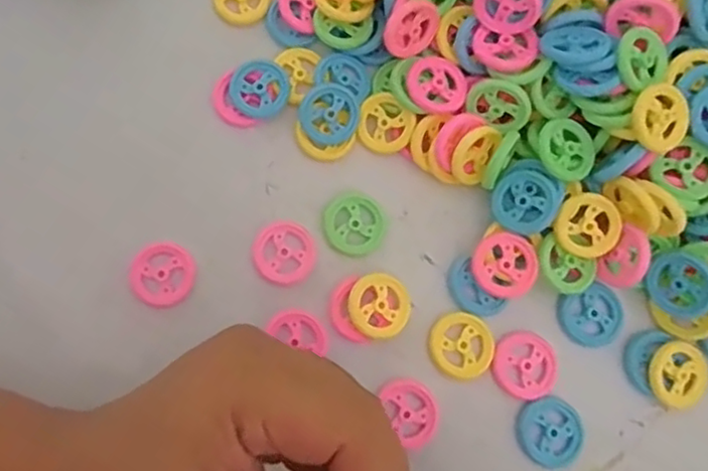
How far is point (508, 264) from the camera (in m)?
0.298
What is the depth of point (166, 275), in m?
0.301
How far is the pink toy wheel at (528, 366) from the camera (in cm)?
29.7
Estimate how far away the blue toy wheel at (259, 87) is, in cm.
31.8
